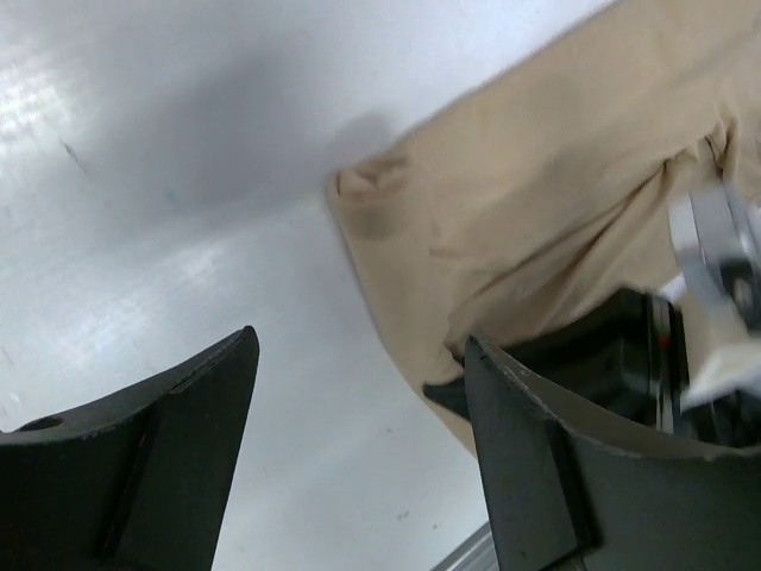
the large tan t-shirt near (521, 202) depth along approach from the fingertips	0.14 m
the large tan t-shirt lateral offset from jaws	0.09 m right
